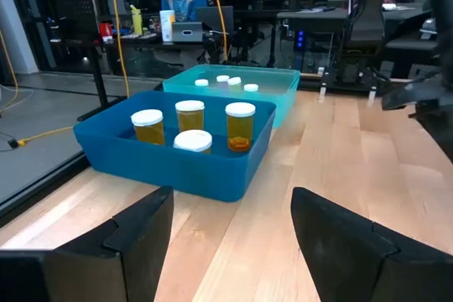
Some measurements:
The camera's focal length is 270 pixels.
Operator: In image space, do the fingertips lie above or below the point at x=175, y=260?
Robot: above
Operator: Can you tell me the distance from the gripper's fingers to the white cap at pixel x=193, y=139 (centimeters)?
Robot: 22.1
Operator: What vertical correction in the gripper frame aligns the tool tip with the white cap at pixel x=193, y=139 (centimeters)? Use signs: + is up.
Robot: -4.0
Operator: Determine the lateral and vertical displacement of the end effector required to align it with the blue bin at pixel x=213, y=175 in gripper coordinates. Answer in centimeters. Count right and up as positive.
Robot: [-0.6, -7.3]
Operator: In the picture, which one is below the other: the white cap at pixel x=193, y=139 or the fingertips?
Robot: the fingertips
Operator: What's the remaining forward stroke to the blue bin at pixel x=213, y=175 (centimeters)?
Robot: 18.6
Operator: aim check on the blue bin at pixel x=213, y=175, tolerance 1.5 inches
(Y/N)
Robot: N
